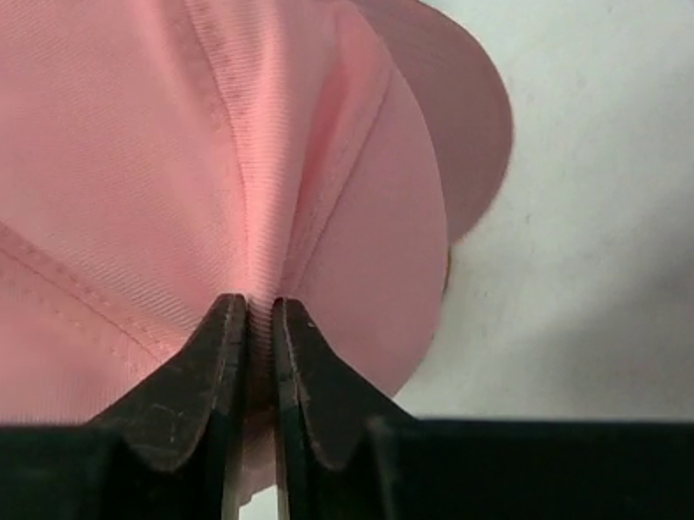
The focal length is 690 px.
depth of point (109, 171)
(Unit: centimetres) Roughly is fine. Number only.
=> 15
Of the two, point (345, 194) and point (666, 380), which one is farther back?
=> point (666, 380)
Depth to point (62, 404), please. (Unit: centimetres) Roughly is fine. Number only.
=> 16
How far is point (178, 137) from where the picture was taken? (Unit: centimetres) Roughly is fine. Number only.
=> 15
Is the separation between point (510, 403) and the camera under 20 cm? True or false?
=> false
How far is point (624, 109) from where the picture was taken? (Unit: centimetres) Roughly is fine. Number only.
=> 42
